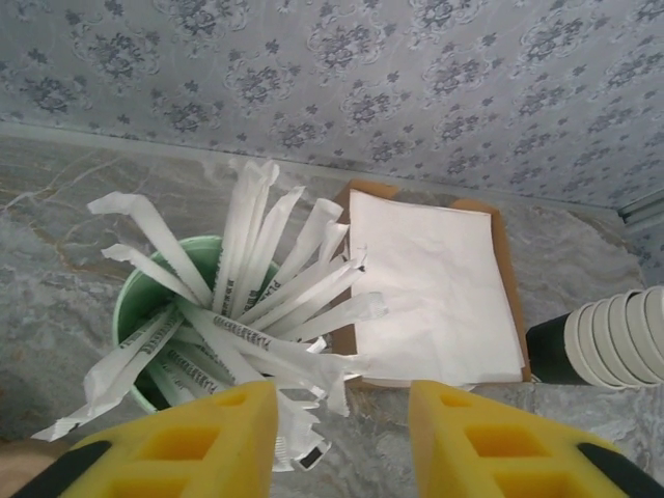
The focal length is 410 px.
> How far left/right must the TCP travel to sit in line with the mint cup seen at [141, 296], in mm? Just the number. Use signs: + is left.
125
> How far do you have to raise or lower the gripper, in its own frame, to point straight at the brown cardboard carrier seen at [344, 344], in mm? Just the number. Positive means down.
175
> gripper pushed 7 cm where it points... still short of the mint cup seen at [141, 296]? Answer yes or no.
yes
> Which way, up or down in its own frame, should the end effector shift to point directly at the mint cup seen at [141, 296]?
down
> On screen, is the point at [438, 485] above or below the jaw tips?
below
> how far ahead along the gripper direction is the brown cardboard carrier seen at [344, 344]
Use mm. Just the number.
239
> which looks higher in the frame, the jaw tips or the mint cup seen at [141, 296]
the mint cup seen at [141, 296]
